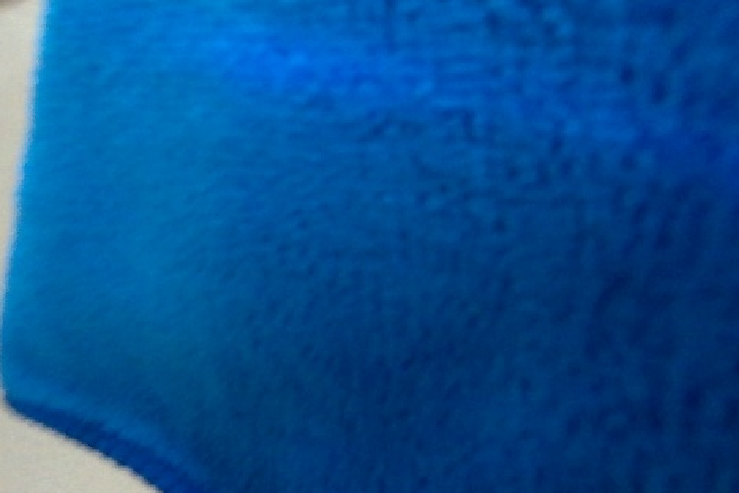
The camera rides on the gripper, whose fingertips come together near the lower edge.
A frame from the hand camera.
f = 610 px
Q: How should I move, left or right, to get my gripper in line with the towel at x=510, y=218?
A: right
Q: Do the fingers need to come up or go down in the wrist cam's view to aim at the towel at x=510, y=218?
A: up
